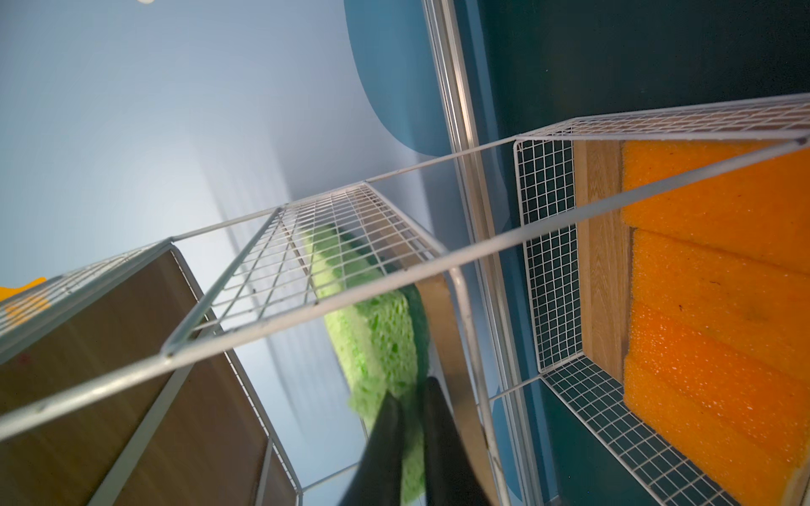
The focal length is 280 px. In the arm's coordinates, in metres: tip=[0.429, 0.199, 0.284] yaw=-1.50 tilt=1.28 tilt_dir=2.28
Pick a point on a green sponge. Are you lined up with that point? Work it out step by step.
Green sponge: at (378, 331)
Spot straight below the gripper: (469, 362)
Error right in the picture ≈ -0.016 m
Error up in the picture ≈ 0.022 m
Picture right, in the arm's axes = (cos(yaw), sin(yaw)) = (cos(-1.50), sin(-1.50)) = (0.071, -0.997)
Picture up, in the arm's axes = (-sin(yaw), cos(yaw)) = (0.997, 0.071)
Move = error right · picture right + error up · picture up = -0.016 · (0.071, -0.997) + 0.022 · (0.997, 0.071) = (0.021, 0.018) m
Goal = tip + move = (0.429, 0.199) + (0.021, 0.018) = (0.450, 0.217) m
Distance to move = √(0.021² + 0.018²) = 0.028 m
Lined up (within 0.02 m)? 0.028 ≥ 0.02, so no
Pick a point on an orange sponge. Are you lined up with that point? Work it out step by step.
Orange sponge: at (743, 301)
Spot straight below the gripper: (469, 362)
Error right in the picture ≈ 0.034 m
Error up in the picture ≈ -0.082 m, after correcting for the viewing angle (in raw pixels, the point is above the landing spot)
Picture right, in the arm's axes = (cos(yaw), sin(yaw)) = (cos(-1.50), sin(-1.50)) = (0.071, -0.997)
Picture up, in the arm's axes = (-sin(yaw), cos(yaw)) = (0.997, 0.071)
Move = error right · picture right + error up · picture up = 0.034 · (0.071, -0.997) + (-0.082) · (0.997, 0.071) = (-0.079, -0.040) m
Goal = tip + move = (0.429, 0.199) + (-0.079, -0.040) = (0.350, 0.159) m
Distance to move = √((-0.079)² + (-0.040)²) = 0.089 m
Lined up (within 0.02 m)? 0.089 ≥ 0.02, so no
